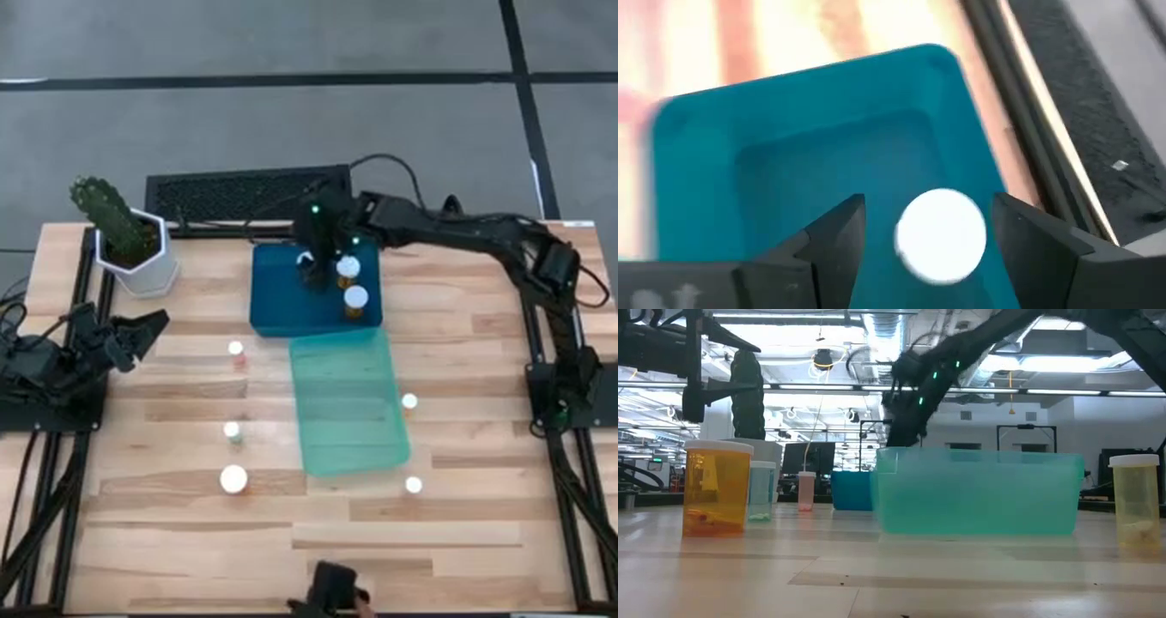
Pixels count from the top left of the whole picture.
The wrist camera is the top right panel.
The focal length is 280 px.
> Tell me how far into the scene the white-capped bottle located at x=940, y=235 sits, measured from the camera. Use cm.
14.1
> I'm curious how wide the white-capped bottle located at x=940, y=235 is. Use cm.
4.5
